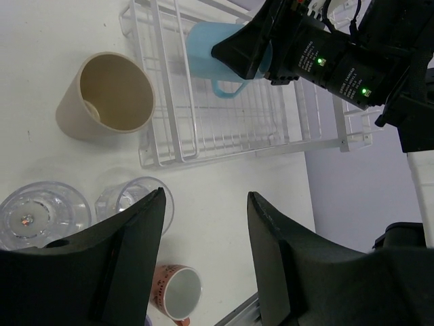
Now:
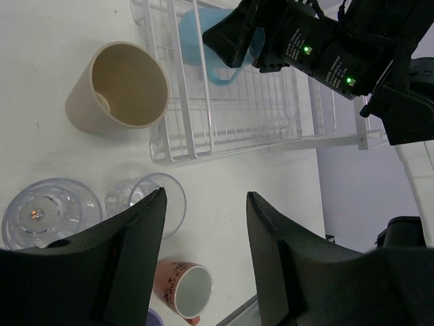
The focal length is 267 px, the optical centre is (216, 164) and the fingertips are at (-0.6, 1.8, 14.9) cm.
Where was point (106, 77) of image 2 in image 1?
[94, 85]
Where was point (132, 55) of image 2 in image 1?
[119, 65]
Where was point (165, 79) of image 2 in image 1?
[150, 88]
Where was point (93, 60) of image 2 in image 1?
[81, 70]
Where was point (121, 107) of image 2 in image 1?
[110, 114]
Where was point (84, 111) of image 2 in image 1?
[73, 118]
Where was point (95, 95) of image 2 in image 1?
[83, 103]
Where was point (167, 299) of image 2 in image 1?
[156, 301]
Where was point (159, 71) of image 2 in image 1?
[145, 80]
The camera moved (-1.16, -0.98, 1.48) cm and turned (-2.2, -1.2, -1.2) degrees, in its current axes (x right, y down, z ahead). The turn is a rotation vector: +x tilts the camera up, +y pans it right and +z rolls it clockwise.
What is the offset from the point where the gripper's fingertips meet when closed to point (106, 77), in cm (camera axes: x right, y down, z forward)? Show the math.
Match in image 1: (94, 85)
Lens distortion: small
Corrected for the turn = (94, 85) rotated by (2.2, 1.2, 1.2) degrees = (101, 72)
Disparity in x = 101 − 106 = -5 px, too small to triangulate
Depth by eye ≈ 31.8 cm
Right of the camera ≈ -13.2 cm
Down from the camera ≈ -10.6 cm
Offset = (right, down, depth) − fingertips = (-13.2, -10.6, 31.8) − (-0.6, 1.8, 14.9) = (-12.6, -12.4, 16.9) cm
Between the fingers? no
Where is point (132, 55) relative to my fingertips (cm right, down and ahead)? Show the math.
Match in image 1: (119, 65)
Lens distortion: small
Corrected for the turn = (119, 65) rotated by (2.2, 1.2, 1.2) degrees = (126, 52)
Disparity in x = 126 − 132 = -6 px, too small to triangulate
Depth by eye ≈ 28.2 cm
Right of the camera ≈ -8.9 cm
Down from the camera ≈ -11.7 cm
Offset = (right, down, depth) − fingertips = (-8.9, -11.7, 28.2) − (-0.6, 1.8, 14.9) = (-8.3, -13.5, 13.3) cm
Between the fingers? no
